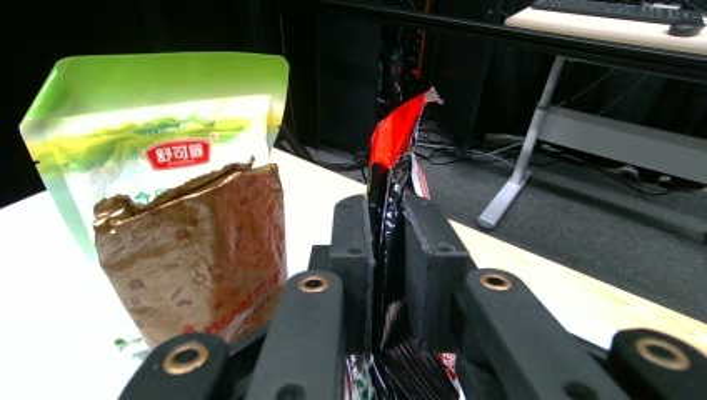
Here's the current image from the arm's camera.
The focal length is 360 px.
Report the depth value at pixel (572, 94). 1.59m.
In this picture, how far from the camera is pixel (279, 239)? 0.21m.
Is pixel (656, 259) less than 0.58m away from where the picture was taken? No.
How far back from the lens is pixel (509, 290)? 0.06m.
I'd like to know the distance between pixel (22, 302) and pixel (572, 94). 1.88m.
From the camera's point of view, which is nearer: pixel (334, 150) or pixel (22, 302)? Pixel (22, 302).
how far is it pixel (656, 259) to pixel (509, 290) 1.66m.
